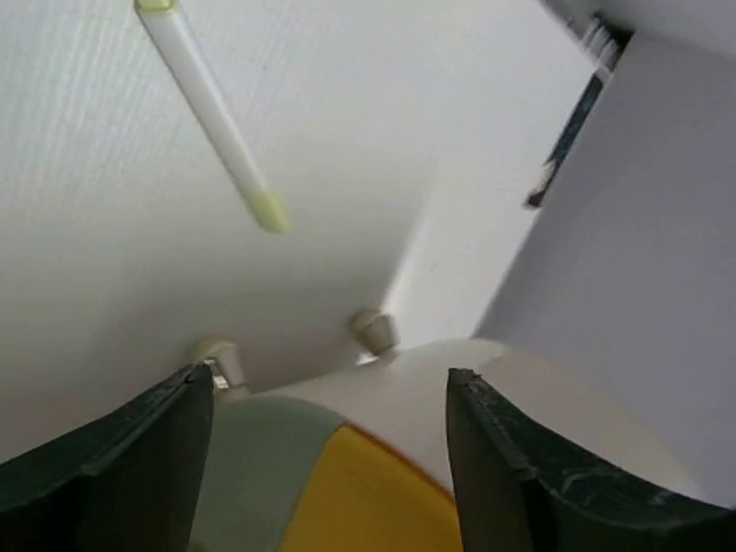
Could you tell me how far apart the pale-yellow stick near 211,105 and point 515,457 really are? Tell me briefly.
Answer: Approximately 19.3 centimetres.
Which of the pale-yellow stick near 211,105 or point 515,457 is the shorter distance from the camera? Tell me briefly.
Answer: Going with point 515,457.
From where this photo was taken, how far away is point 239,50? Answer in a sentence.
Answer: It's about 24.4 centimetres away.
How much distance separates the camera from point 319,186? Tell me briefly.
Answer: Depth: 31.7 centimetres.
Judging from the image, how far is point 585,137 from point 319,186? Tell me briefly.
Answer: approx 33.0 centimetres
